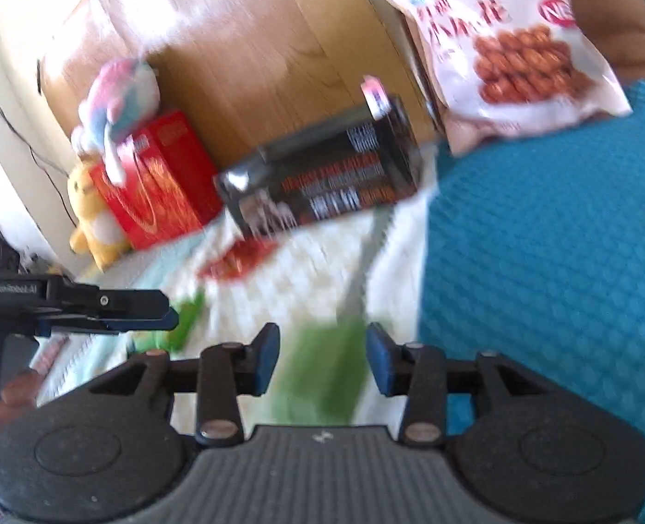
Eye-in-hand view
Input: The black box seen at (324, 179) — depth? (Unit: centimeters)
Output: 31.2 cm from the camera.
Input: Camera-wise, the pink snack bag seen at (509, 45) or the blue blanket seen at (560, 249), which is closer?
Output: Closer: the blue blanket
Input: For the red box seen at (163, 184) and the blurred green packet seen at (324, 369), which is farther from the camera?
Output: Looks like the red box.
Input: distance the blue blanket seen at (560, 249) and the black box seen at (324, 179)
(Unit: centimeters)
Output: I'd say 21.2 cm.
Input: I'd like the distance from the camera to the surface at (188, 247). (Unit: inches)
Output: Close to 18.5 in.
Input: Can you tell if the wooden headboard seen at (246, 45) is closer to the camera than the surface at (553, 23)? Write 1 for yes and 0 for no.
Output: 0
